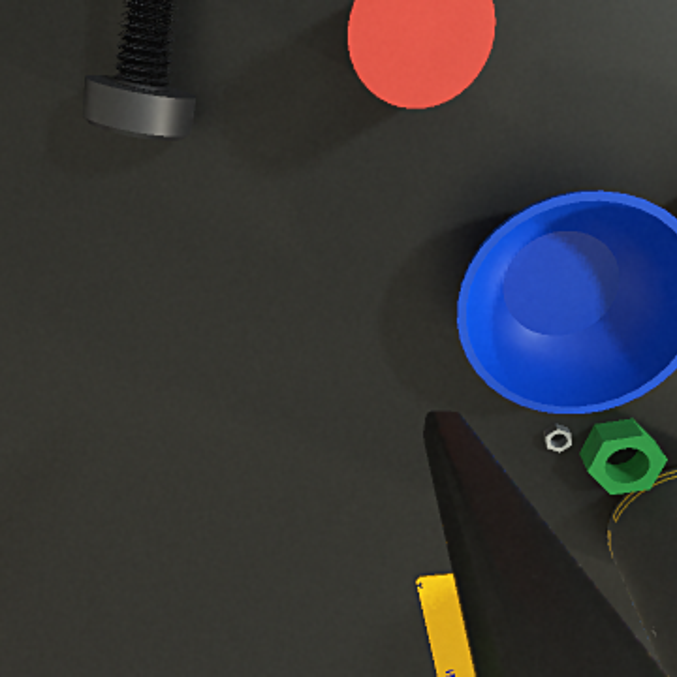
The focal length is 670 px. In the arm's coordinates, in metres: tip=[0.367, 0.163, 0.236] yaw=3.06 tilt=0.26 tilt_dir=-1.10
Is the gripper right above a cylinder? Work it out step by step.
Cylinder: pixel (420, 47)
Spot straight below the gripper: (288, 228)
Gap right in the image: about 0.045 m
Gap up in the image: about 0.064 m
Image right, in the arm's axes = (cos(yaw), sin(yaw)) = (cos(3.06), sin(3.06)) = (-0.997, 0.082)
Image up, in the arm's axes = (-sin(yaw), cos(yaw)) = (-0.082, -0.997)
Move = gap right * image right + gap up * image up = 0.045 * (-0.997, 0.082) + 0.064 * (-0.082, -0.997) = (-0.050, -0.060) m
Goal = tip + move = (0.367, 0.163) + (-0.050, -0.060) = (0.317, 0.103) m
Length of the move = sqrt((-0.050)^2 + (-0.060)^2) = 0.078 m
Lined up (within 0.02 m)? 0.078 >= 0.02, so no
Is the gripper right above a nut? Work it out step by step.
Nut: pixel (557, 431)
Spot straight below the gripper: (288, 228)
Gap right in the image: about 0.112 m
Gap up in the image: about -0.081 m
Image right, in the arm's axes = (cos(yaw), sin(yaw)) = (cos(3.06), sin(3.06)) = (-0.997, 0.082)
Image up, in the arm's axes = (-sin(yaw), cos(yaw)) = (-0.082, -0.997)
Move = gap right * image right + gap up * image up = 0.112 * (-0.997, 0.082) + (-0.081) * (-0.082, -0.997) = (-0.105, 0.090) m
Goal = tip + move = (0.367, 0.163) + (-0.105, 0.090) = (0.262, 0.253) m
Length of the move = sqrt((-0.105)^2 + 0.090^2) = 0.138 m
Lined up (within 0.02 m)? 0.138 >= 0.02, so no
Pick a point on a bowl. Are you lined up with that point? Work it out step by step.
Bowl: pixel (583, 301)
Spot straight below the gripper: (288, 228)
Gap right in the image: about 0.114 m
Gap up in the image: about -0.025 m
Image right, in the arm's axes = (cos(yaw), sin(yaw)) = (cos(3.06), sin(3.06)) = (-0.997, 0.082)
Image up, in the arm's axes = (-sin(yaw), cos(yaw)) = (-0.082, -0.997)
Move = gap right * image right + gap up * image up = 0.114 * (-0.997, 0.082) + (-0.025) * (-0.082, -0.997) = (-0.112, 0.034) m
Goal = tip + move = (0.367, 0.163) + (-0.112, 0.034) = (0.255, 0.197) m
Length of the move = sqrt((-0.112)^2 + 0.034^2) = 0.117 m
Lined up (within 0.02 m)? 0.117 >= 0.02, so no
